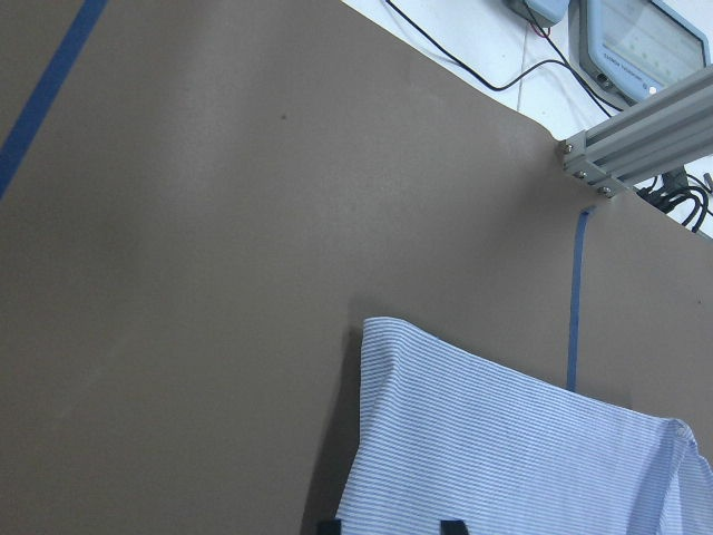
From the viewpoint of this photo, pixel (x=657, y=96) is 39.6 cm away.
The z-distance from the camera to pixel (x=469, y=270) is 38.2 cm.
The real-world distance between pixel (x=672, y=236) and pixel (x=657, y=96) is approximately 19.2 cm.
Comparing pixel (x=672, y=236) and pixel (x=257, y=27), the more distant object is pixel (x=672, y=236).
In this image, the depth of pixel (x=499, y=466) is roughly 34.6 cm.
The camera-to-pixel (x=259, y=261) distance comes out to 30.1 cm.
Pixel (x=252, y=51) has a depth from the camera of 33.4 cm.
